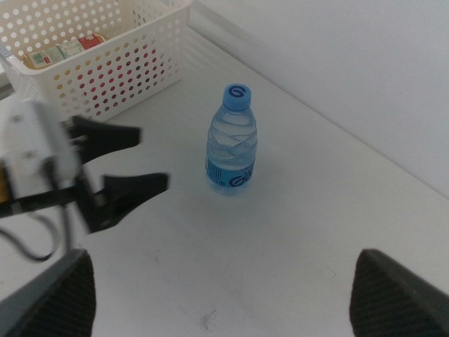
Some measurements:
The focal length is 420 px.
fingertips → the bottle located at x=233, y=129 (mm): 384
